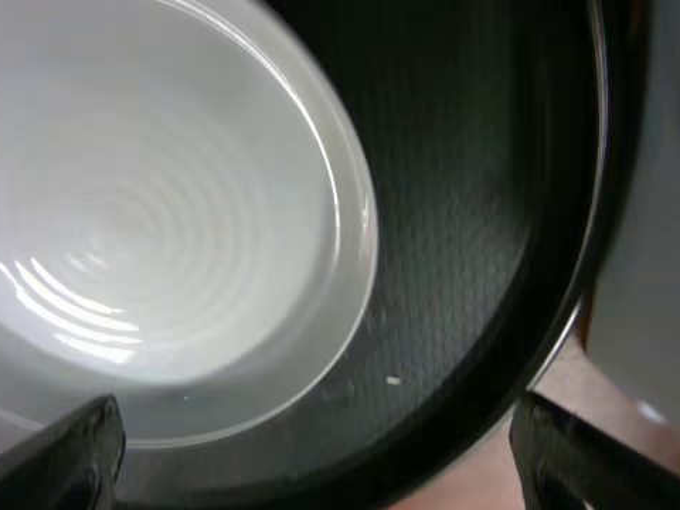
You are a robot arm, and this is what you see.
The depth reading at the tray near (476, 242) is 18 centimetres.
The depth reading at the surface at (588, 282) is 19 centimetres.
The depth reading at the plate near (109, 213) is 17 centimetres.
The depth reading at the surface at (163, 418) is 21 centimetres.
